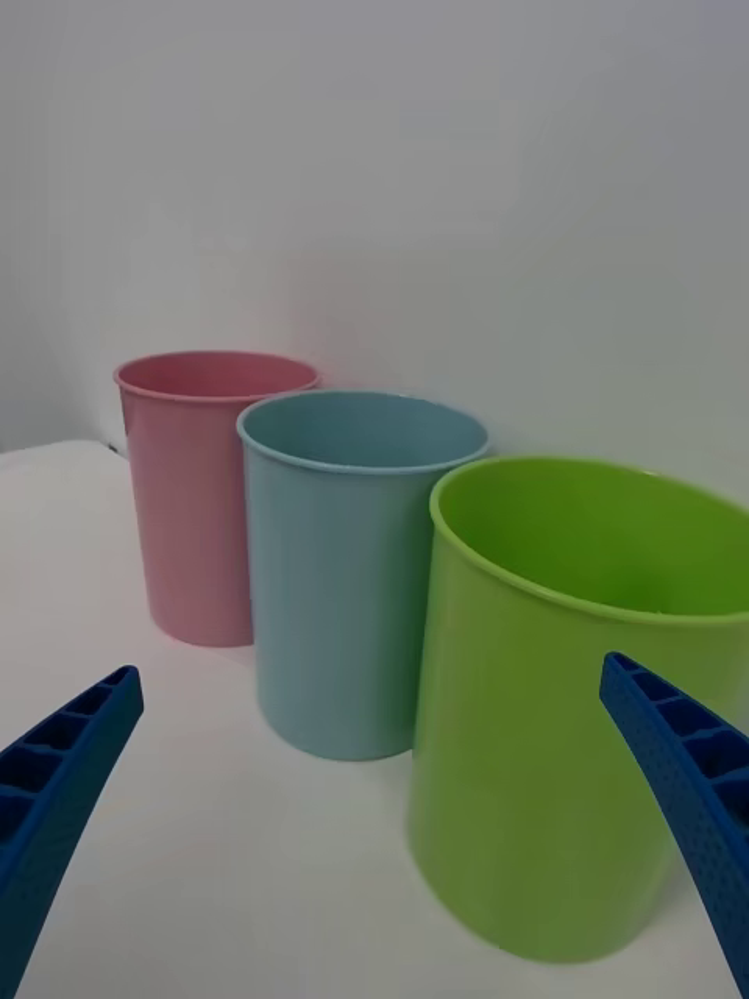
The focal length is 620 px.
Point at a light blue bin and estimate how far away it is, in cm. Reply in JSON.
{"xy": [339, 522], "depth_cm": 34.3}
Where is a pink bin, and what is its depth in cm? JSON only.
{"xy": [186, 453], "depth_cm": 44.6}
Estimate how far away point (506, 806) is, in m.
0.281
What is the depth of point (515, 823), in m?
0.282
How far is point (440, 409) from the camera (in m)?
0.448
